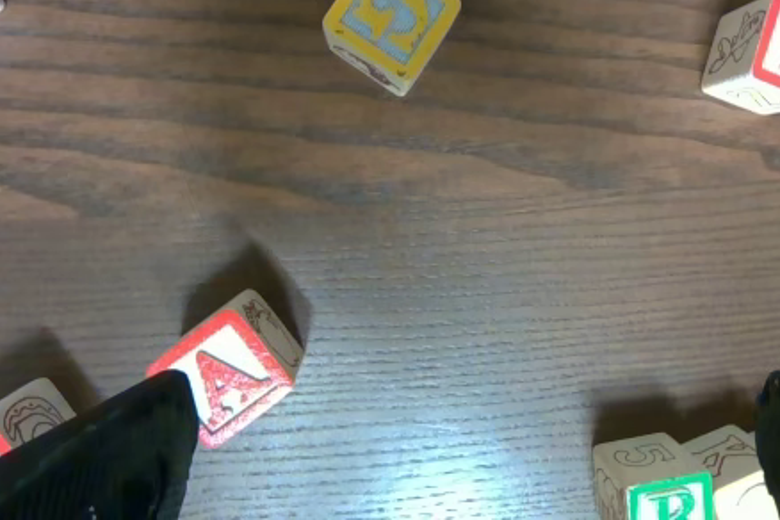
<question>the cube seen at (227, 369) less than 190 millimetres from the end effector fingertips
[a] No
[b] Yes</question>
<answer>[b] Yes</answer>
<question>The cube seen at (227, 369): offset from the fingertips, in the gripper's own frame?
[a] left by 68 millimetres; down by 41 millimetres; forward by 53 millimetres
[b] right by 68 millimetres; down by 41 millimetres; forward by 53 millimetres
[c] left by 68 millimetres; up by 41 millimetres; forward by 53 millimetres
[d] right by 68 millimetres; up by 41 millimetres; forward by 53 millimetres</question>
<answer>[a] left by 68 millimetres; down by 41 millimetres; forward by 53 millimetres</answer>
